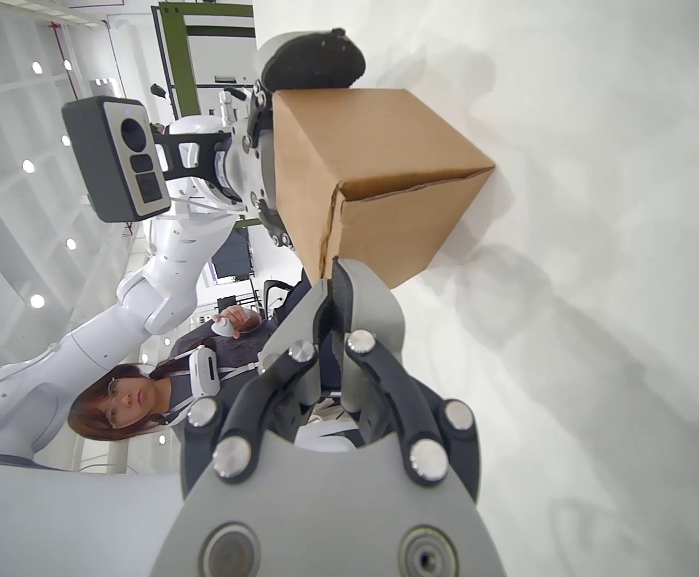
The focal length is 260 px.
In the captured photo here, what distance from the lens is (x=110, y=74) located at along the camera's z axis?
16.147 feet

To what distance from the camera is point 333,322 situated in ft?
0.370

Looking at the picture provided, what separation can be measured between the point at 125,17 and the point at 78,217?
401.2 centimetres

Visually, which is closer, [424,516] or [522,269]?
[424,516]

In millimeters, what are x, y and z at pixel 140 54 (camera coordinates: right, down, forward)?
(-3954, -4536, 4790)

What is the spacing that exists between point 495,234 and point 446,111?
68 mm

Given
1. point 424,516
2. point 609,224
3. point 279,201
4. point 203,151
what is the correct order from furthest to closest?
point 203,151, point 279,201, point 609,224, point 424,516

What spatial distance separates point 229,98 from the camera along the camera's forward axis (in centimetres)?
21.2

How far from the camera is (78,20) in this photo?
4.068 meters

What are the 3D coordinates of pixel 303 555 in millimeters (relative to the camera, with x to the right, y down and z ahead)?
(-6, 50, 44)

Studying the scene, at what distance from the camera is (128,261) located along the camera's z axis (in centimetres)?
589.2

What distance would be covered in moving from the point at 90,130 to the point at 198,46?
123.4 centimetres

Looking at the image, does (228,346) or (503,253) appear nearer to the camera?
(503,253)

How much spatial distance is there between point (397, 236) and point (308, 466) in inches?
3.85

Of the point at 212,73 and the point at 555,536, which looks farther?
the point at 212,73

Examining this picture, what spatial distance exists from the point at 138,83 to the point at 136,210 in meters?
7.492

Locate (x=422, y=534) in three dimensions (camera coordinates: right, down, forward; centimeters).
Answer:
(1.7, 4.9, 4.7)

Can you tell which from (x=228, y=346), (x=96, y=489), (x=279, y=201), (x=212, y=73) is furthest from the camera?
(x=212, y=73)

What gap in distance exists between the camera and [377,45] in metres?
0.162

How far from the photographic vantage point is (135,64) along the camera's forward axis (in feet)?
15.922

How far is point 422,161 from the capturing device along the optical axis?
106 mm

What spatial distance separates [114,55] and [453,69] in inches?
308.85

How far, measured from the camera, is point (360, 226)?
0.351ft
